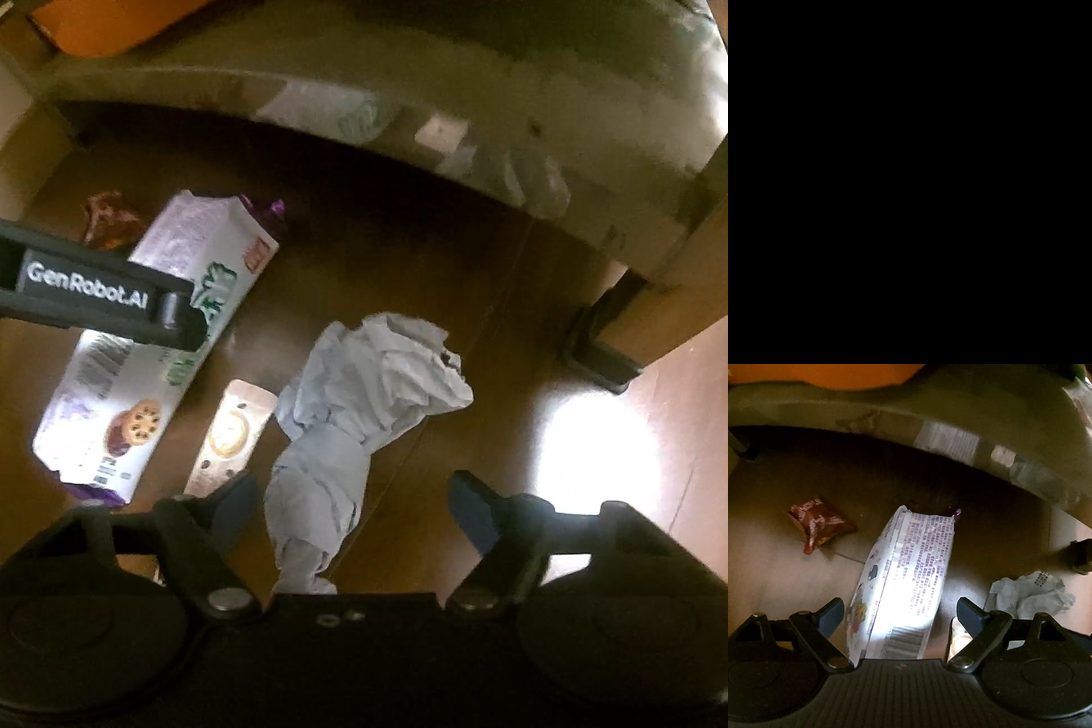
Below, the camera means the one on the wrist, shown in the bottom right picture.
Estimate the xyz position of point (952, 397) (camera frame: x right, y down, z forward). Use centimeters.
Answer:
(2.3, -7.7, 8.8)

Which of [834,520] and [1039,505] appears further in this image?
[1039,505]

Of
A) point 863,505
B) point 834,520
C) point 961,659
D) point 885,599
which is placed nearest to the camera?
point 961,659

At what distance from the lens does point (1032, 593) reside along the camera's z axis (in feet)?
0.58

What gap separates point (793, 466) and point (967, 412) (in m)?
0.19

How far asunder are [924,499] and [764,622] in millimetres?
167

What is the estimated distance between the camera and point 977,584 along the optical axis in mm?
188

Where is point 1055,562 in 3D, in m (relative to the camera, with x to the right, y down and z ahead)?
(0.169, 0.017, 0.199)

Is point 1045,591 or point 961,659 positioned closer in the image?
point 961,659

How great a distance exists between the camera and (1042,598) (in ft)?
0.55

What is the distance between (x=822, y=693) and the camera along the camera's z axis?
0.04 m

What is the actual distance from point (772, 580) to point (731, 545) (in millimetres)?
76

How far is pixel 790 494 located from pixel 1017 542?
0.791 feet

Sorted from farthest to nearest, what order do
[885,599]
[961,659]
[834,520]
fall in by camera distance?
[834,520] → [885,599] → [961,659]

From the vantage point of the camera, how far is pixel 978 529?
19.6 centimetres

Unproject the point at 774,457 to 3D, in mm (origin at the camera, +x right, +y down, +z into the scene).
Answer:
(-162, -109, 199)

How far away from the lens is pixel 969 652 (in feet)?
0.21

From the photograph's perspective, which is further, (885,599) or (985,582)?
(985,582)

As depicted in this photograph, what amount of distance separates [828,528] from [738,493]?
153mm

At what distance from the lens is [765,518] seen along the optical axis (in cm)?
18.3

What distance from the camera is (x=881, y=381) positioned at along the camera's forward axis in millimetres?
78

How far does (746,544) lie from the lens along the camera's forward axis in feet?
0.57

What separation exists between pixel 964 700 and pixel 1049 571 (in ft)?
0.68
